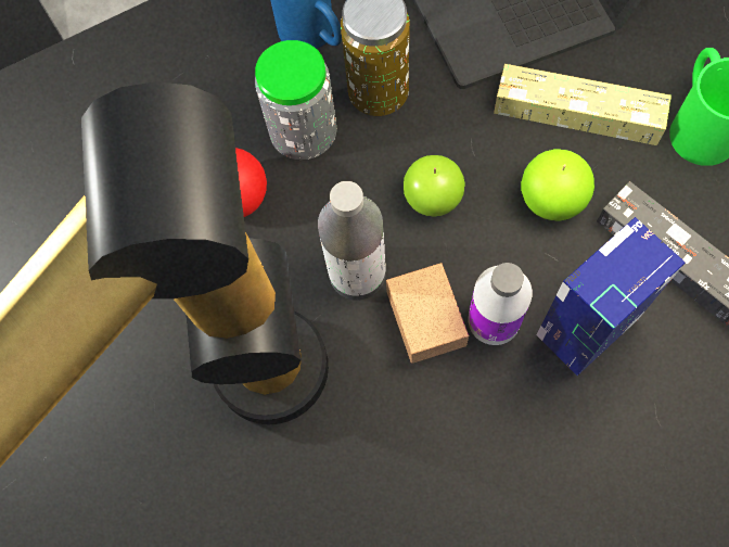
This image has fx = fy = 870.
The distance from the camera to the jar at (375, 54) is 911 mm.
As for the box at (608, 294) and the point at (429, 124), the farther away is the point at (429, 124).
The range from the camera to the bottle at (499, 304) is 832 mm.
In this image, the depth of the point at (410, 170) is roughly 950 mm.
